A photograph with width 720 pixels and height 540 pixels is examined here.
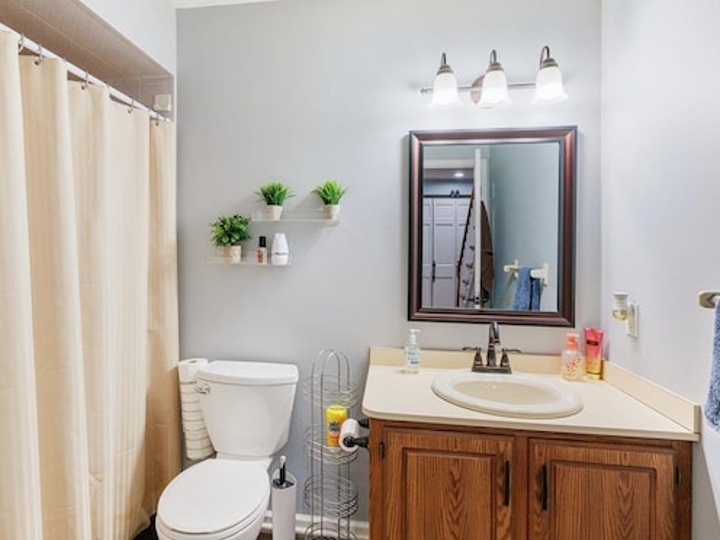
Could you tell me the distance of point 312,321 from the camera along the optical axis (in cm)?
196

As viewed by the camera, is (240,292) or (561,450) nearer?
(561,450)

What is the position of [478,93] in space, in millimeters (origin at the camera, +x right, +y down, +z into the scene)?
(494, -750, 1843)

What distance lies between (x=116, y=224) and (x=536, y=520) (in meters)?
1.83

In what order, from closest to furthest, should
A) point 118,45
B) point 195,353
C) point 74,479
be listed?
point 74,479 → point 118,45 → point 195,353

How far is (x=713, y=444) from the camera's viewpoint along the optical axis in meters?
1.23

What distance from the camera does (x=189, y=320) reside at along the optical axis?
201cm

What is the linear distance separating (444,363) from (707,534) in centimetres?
93

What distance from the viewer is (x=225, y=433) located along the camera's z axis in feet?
5.71

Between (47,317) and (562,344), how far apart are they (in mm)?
1982

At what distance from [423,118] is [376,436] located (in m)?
1.35

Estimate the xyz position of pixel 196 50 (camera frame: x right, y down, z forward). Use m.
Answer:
(-0.81, -1.08, 1.99)

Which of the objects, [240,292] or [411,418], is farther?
[240,292]

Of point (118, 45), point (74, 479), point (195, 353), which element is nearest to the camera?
point (74, 479)

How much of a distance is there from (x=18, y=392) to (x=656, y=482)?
1.88m

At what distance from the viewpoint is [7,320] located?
1082mm

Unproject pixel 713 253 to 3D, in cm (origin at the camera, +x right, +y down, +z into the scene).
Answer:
(95, -4, 123)

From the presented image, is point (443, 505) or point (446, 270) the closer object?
point (443, 505)

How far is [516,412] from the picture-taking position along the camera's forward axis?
1.35 m

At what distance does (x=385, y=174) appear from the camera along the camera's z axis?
1.93 m

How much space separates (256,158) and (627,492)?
1.89 meters

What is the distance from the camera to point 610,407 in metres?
1.49

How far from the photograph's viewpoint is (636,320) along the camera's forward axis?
1.60 metres
